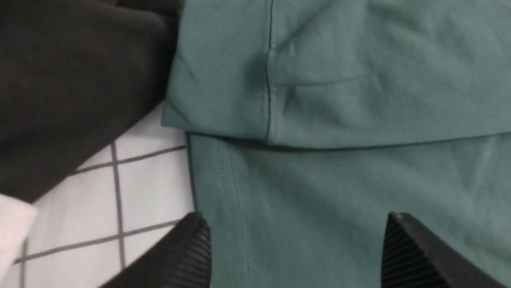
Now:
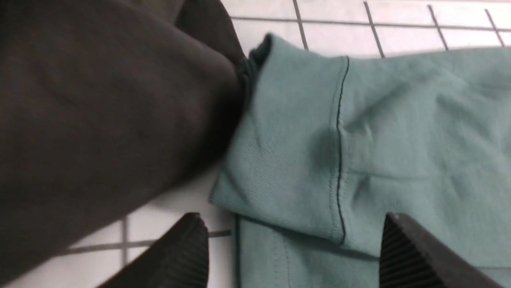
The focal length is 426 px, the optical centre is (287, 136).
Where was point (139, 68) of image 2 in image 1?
[78, 39]
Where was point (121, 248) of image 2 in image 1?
[112, 165]
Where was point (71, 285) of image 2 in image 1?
[80, 193]
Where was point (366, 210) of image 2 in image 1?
[296, 114]
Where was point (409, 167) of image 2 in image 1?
[333, 72]
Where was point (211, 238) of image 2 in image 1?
[172, 152]
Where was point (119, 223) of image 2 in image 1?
[106, 150]
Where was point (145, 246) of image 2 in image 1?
[126, 162]
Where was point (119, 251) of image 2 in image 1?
[111, 167]
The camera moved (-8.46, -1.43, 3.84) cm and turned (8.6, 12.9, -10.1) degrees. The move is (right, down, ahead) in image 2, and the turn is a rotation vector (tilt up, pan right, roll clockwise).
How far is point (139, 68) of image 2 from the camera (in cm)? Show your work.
Match in image 1: (78, 39)
Lens distortion: small
With the camera's turn undone = (78, 39) rotated by (-8.6, -12.9, 10.1) degrees = (-30, 47)
Parallax in x = -30 - 139 = -169 px
Pixels from centre = -30 - 287 = -317 px
Depth = (focal length · move right - pixels from centre · move ahead) / parallax = (426 · (-8.46) - (-317) · 3.84) / (-169) = (-3603.96 - (-1217.28)) / (-169) = -2386.68 / (-169) = 14.1 cm
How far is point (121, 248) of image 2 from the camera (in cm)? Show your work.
Match in image 1: (112, 165)
Lens distortion: small
With the camera's turn undone = (112, 165) rotated by (-8.6, -12.9, 10.1) degrees = (-27, 193)
Parallax in x = -27 - 121 = -148 px
Pixels from centre = -27 - 287 = -314 px
Depth = (focal length · move right - pixels from centre · move ahead) / parallax = (426 · (-8.46) - (-314) · 3.84) / (-148) = (-3603.96 - (-1205.76)) / (-148) = -2398.2 / (-148) = 16.2 cm
